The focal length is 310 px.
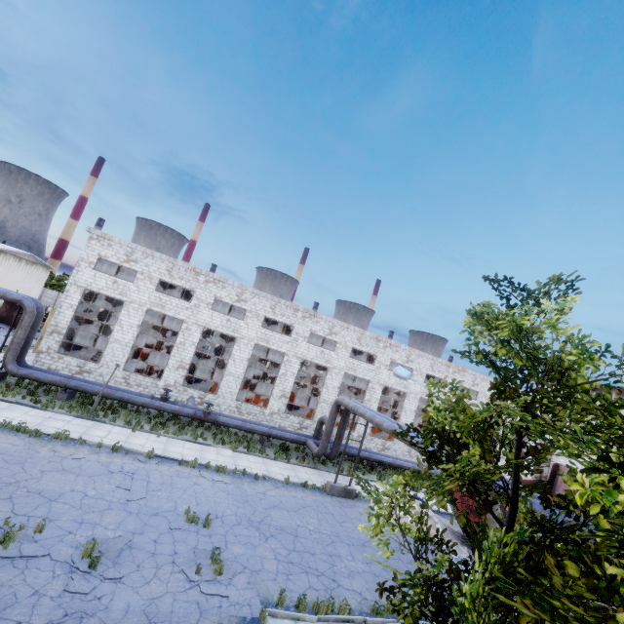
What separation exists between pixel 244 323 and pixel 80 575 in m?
19.8

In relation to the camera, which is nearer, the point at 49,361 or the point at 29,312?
the point at 29,312

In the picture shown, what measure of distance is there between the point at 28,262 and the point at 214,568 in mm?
57051

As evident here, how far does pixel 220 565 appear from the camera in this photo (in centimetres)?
991

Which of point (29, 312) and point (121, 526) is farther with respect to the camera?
point (29, 312)

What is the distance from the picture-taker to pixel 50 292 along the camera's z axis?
222ft

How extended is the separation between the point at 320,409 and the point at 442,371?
46.4ft

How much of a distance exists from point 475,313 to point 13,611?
1172cm

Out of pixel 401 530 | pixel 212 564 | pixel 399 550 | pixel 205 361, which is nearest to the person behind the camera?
pixel 401 530

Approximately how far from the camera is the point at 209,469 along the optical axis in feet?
53.6

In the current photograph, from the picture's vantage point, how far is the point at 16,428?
14047 mm

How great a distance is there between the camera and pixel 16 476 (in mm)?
11117

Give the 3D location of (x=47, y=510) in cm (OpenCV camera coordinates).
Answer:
(-848, 636, 1000)

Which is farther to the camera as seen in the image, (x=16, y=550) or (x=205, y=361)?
(x=205, y=361)

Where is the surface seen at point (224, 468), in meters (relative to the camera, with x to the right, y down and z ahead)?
(-4.74, 8.50, 16.95)

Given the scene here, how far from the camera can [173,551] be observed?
394 inches

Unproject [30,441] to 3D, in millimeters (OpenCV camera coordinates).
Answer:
(-12305, 5651, 13648)

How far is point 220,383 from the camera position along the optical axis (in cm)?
2628

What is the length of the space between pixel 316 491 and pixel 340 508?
1738 millimetres

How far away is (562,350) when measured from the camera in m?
6.11

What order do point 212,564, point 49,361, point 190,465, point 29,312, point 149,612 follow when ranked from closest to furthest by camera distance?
point 149,612 → point 212,564 → point 190,465 → point 29,312 → point 49,361

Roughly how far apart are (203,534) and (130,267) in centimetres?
2038

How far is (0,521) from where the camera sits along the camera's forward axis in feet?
29.6
